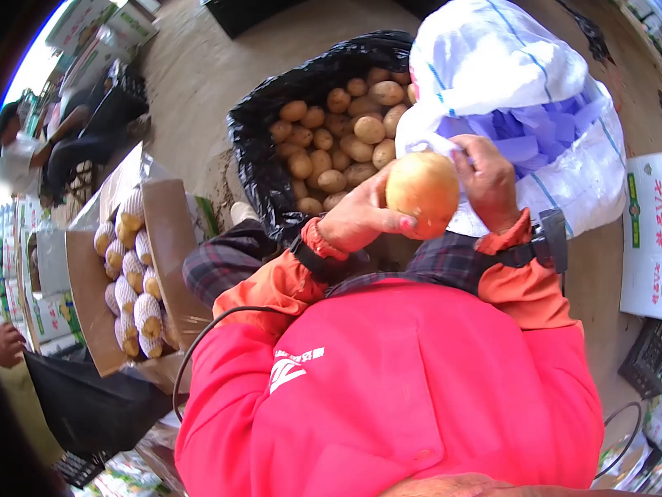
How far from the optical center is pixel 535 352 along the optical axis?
0.173m

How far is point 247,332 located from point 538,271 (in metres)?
0.329

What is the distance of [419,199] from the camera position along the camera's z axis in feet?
0.663

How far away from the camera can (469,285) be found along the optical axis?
38.9cm

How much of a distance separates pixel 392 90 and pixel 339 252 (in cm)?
45.5

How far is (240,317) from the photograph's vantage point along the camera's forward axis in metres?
0.288

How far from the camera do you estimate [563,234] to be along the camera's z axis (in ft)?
0.608

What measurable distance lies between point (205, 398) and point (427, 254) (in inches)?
16.85

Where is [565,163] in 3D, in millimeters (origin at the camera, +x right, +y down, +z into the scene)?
(371, -141, 259)

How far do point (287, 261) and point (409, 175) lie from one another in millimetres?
164

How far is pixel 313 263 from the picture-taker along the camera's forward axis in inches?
11.09

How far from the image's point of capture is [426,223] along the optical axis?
0.714ft

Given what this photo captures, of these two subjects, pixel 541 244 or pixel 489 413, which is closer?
pixel 489 413

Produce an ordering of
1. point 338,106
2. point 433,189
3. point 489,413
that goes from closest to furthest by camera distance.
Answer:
point 489,413
point 433,189
point 338,106

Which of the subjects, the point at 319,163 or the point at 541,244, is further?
the point at 319,163

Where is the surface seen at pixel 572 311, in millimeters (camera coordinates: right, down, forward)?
(962, 262, 651)

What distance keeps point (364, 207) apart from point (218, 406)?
22.7 centimetres

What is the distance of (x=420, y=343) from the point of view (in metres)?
0.191

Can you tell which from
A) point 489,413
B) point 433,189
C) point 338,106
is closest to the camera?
point 489,413

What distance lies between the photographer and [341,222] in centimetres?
25.7

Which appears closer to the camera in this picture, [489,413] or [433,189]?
[489,413]

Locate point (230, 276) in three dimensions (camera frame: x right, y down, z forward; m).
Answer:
(-0.175, 0.047, 0.415)

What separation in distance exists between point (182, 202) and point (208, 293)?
1.145 feet
